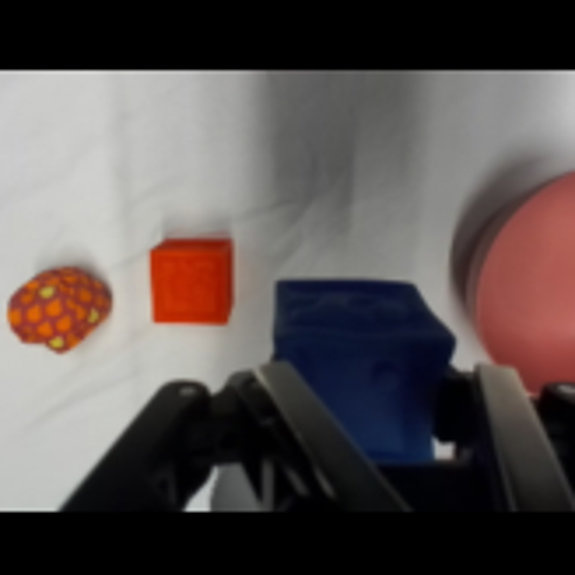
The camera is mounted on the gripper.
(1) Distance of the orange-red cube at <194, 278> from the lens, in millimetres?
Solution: Roughly 307 mm
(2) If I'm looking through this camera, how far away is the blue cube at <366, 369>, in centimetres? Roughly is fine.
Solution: Roughly 13 cm
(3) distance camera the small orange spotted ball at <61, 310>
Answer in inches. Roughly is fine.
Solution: Roughly 12 in
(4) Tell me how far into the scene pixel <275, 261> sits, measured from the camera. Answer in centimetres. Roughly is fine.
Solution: Roughly 36 cm
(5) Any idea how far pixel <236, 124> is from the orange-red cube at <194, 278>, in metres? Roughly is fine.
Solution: Roughly 0.13 m
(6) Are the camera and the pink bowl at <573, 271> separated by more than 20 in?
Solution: Nope
